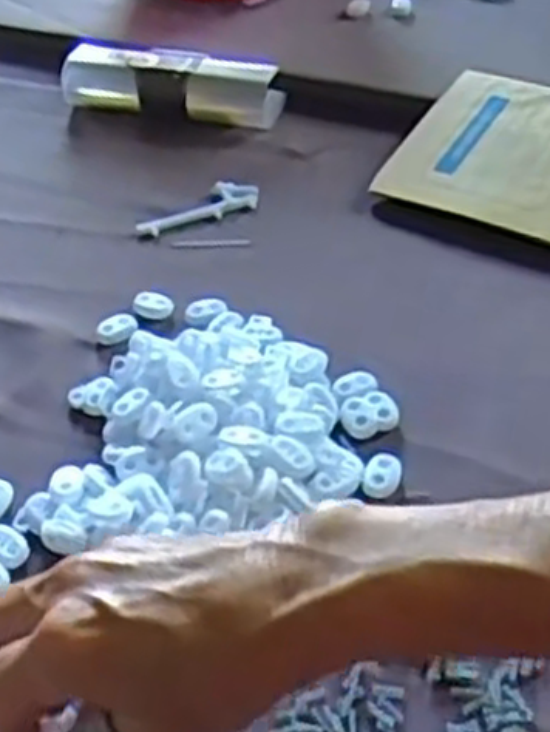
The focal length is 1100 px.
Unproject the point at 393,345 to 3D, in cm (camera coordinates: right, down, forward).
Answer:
(6.2, -1.2, 58.7)

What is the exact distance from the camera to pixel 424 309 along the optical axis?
605 mm

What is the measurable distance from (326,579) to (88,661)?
7.6cm

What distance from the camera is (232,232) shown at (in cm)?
66.2

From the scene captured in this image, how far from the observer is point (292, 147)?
734 mm

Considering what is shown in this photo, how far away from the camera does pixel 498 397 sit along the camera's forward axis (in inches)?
21.43

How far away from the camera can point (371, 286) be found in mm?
620

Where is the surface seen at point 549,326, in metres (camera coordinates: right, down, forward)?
(0.141, -0.022, 0.581)

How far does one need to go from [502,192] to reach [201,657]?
1.276ft

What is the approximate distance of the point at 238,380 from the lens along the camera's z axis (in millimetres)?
526

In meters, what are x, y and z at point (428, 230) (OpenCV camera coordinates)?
(0.090, -0.080, 0.648)

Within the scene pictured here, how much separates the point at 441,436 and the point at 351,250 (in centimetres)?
16.6

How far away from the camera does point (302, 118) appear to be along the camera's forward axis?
748 millimetres

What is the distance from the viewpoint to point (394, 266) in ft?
2.08

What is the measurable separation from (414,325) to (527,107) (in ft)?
0.65

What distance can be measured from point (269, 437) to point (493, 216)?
221 mm

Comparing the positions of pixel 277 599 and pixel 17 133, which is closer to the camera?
pixel 277 599

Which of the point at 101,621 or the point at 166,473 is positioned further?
the point at 166,473

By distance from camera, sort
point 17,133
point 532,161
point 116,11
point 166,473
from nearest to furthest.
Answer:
point 166,473
point 532,161
point 17,133
point 116,11

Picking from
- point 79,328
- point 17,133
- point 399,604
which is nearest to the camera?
point 399,604

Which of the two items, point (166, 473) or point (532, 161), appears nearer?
point (166, 473)

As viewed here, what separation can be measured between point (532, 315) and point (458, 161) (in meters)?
0.13

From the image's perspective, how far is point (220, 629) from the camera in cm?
34.3
